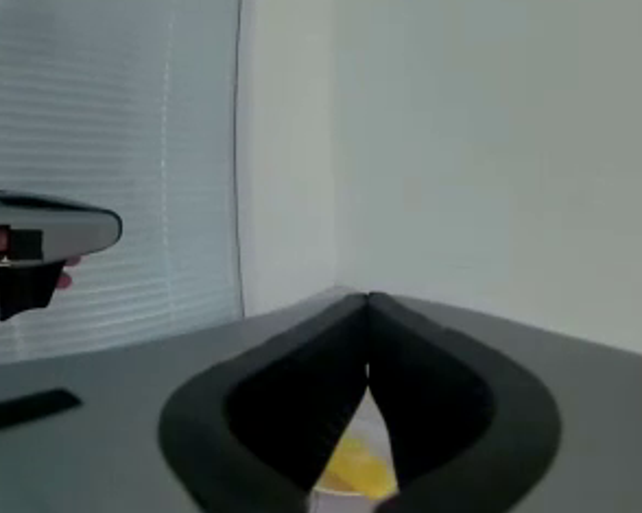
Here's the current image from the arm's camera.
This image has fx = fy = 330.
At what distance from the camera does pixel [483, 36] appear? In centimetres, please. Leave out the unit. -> 48.5
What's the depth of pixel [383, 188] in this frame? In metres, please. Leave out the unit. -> 0.775
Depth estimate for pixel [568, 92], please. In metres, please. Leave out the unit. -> 0.413
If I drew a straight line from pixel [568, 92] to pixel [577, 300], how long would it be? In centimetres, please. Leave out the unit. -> 37.3
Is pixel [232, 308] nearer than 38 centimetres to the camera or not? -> No
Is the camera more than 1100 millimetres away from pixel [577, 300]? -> No
